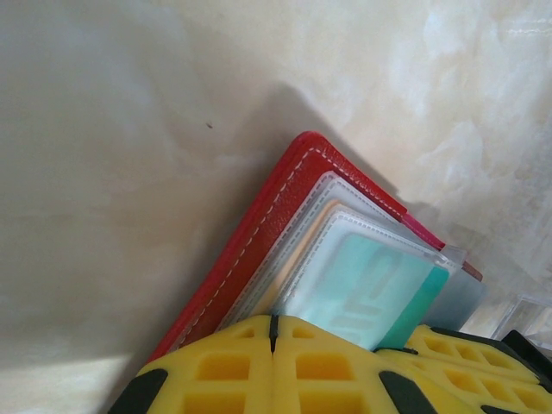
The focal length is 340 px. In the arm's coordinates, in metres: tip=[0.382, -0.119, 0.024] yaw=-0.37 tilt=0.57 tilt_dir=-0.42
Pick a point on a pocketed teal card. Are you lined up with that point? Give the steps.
Pocketed teal card: at (373, 292)
Going straight down, the gripper lands at: (252, 308)
Offset right in the image ≈ 0.036 m
Offset up in the image ≈ 0.000 m
Image right, in the arm's axes = (cos(yaw), sin(yaw)) = (cos(-0.37), sin(-0.37)) = (0.932, -0.362)
Image up, in the arm's axes = (-sin(yaw), cos(yaw)) = (0.362, 0.932)
Move = offset right × image right + offset up × image up = 0.036 × (0.932, -0.362) + 0.000 × (0.362, 0.932) = (0.034, -0.013) m
Goal = tip + move = (0.382, -0.119) + (0.034, -0.013) = (0.416, -0.132) m
Length of the move = √(0.034² + (-0.013)²) = 0.036 m
Lined up (within 0.02 m)? 0.036 ≥ 0.02, so no
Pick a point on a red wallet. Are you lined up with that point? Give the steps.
Red wallet: at (311, 155)
Going straight down, the gripper lands at: (252, 308)
Offset right in the image ≈ 0.012 m
Offset up in the image ≈ 0.049 m
Image right, in the arm's axes = (cos(yaw), sin(yaw)) = (cos(-0.37), sin(-0.37)) = (0.932, -0.362)
Image up, in the arm's axes = (-sin(yaw), cos(yaw)) = (0.362, 0.932)
Move = offset right × image right + offset up × image up = 0.012 × (0.932, -0.362) + 0.049 × (0.362, 0.932) = (0.029, 0.041) m
Goal = tip + move = (0.382, -0.119) + (0.029, 0.041) = (0.411, -0.078) m
Length of the move = √(0.029² + 0.041²) = 0.050 m
Lined up (within 0.02 m)? 0.050 ≥ 0.02, so no
